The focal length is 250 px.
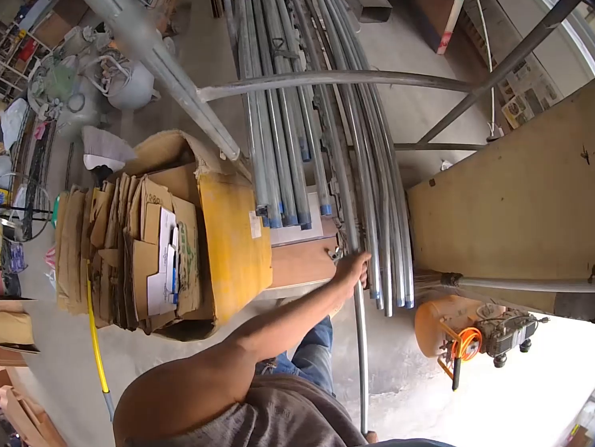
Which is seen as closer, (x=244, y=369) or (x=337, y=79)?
(x=244, y=369)

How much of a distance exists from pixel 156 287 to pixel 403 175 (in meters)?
1.304

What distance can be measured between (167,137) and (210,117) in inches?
16.03

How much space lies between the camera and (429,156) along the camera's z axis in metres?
1.292

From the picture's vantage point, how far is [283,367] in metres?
0.612

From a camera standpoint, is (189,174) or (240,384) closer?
(240,384)

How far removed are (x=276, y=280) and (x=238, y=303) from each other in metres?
0.334

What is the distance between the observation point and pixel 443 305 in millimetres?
1057

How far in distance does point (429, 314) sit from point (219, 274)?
0.991m

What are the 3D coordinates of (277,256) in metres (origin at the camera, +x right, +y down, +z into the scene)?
(-0.095, 0.160, 1.170)

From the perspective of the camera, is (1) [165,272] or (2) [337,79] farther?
(1) [165,272]

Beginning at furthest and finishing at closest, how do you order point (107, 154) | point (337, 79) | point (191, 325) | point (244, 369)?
point (191, 325)
point (107, 154)
point (337, 79)
point (244, 369)

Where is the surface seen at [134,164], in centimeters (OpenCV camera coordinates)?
(-55.1, -20.1, 68.3)

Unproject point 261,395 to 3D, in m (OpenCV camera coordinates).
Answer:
(-0.044, 0.220, 0.257)

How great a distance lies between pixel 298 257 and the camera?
115.3cm

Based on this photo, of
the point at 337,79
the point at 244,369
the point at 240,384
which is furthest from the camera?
the point at 337,79

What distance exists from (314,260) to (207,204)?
588 millimetres

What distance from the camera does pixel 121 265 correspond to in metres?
0.429

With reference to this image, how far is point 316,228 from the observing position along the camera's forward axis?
115.9cm

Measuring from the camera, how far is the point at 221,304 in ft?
2.357

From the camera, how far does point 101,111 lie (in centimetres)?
105.2

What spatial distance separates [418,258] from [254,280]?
2.584 ft

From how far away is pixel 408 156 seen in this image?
128.4cm
